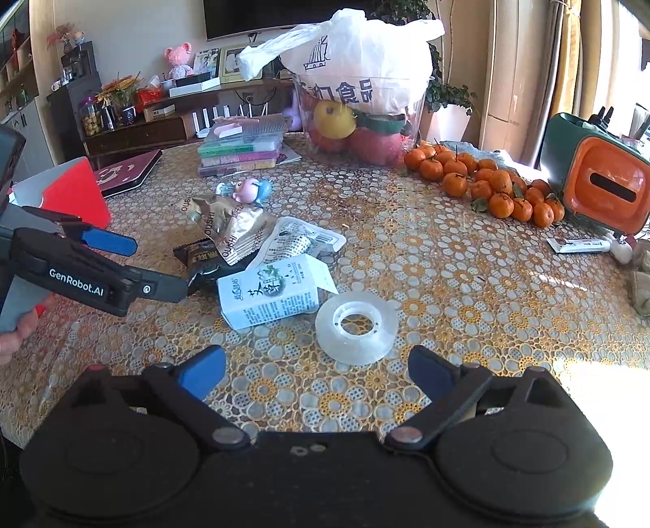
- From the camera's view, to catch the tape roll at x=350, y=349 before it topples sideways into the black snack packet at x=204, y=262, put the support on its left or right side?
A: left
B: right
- A: left
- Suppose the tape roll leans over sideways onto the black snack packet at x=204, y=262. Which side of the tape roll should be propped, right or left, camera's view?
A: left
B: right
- A: left
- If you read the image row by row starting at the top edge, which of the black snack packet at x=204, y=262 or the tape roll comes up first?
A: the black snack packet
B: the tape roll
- A: the black snack packet
